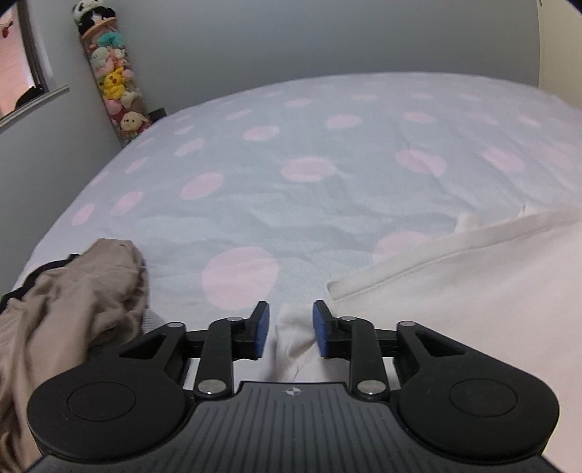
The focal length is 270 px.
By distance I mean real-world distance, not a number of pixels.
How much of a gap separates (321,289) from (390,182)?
6.43 inches

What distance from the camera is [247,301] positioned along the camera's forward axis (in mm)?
213

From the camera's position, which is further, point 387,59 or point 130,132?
point 130,132

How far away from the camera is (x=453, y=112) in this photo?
0.44 meters

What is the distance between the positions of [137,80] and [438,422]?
2.09 meters

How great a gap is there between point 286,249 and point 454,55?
186.7 centimetres

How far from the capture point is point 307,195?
301 mm

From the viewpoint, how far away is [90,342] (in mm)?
139

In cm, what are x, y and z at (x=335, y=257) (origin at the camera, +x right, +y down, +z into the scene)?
(3.7, 1.2, 22.9)

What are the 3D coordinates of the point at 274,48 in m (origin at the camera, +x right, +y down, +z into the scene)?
(-0.104, -1.162, 1.308)

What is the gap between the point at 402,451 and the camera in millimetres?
38

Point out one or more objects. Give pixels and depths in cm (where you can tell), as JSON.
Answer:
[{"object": "white garment", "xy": [473, 291]}, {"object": "beige garment", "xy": [69, 302], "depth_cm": 14.2}, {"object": "polka-dot bed", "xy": [309, 204], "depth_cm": 28.8}, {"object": "stuffed-toy column", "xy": [113, 84], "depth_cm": 122.6}]

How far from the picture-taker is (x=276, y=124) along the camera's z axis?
0.49 meters

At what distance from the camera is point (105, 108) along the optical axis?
1362 millimetres

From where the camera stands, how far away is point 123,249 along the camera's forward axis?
0.846 feet

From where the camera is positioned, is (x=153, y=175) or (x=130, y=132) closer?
(x=153, y=175)

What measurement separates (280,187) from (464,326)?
0.817 feet

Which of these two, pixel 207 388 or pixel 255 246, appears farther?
pixel 255 246
